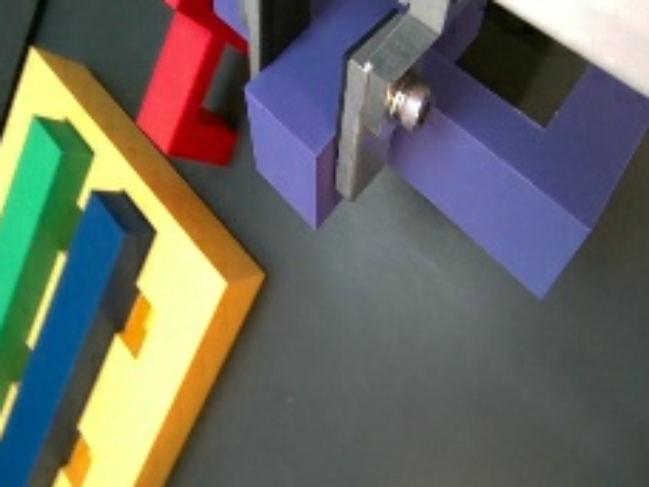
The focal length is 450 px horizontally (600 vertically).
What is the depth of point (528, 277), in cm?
13.6
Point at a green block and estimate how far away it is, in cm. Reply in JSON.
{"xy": [38, 217], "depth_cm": 31.4}
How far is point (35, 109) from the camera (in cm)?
35.4
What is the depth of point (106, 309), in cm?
29.8
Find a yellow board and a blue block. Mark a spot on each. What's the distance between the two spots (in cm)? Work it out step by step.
Yellow board: at (197, 286), depth ≈ 28.5 cm
Blue block: at (95, 297), depth ≈ 28.9 cm
Offset in the image plane ≈ 6.8 cm
Depth offset = 28.9 − 28.5 = 0.4 cm
Total distance = √(offset in the image plane² + depth offset²) = √(6.8² + 0.4²) = 6.8 cm
